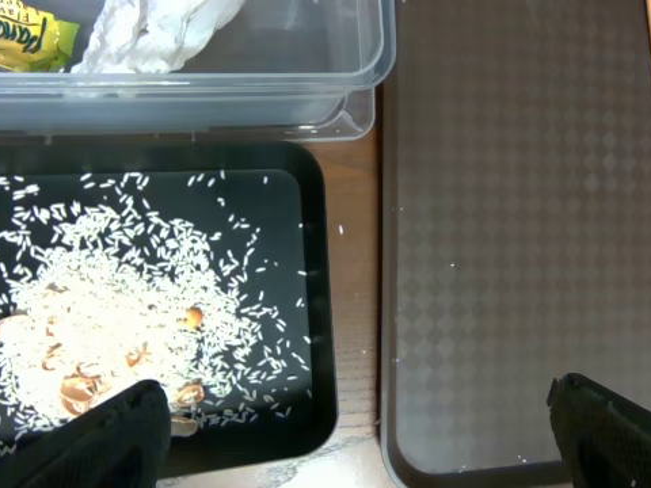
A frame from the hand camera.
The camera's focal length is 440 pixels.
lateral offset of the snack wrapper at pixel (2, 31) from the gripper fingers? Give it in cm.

19.7cm left, more or less.

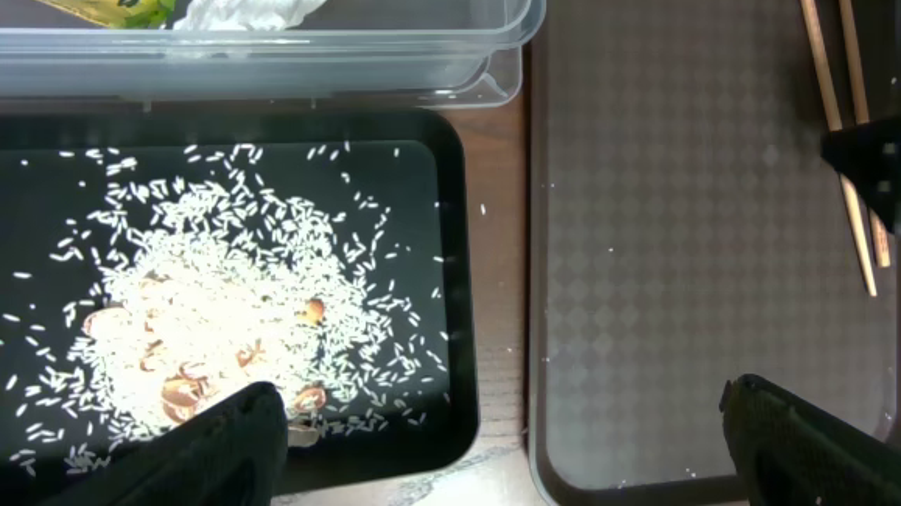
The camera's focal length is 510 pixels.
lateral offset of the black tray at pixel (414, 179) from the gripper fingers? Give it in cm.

4.9cm left, more or less.

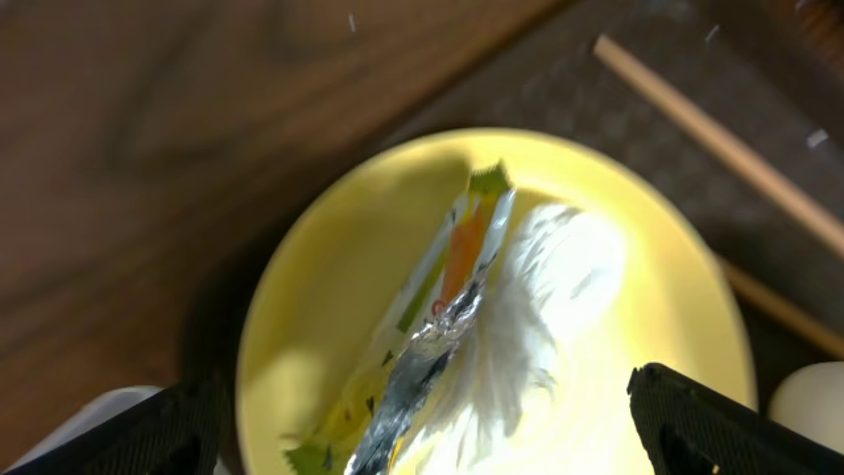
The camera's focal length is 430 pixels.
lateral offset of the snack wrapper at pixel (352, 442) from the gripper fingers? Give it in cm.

2.1cm left, more or less.

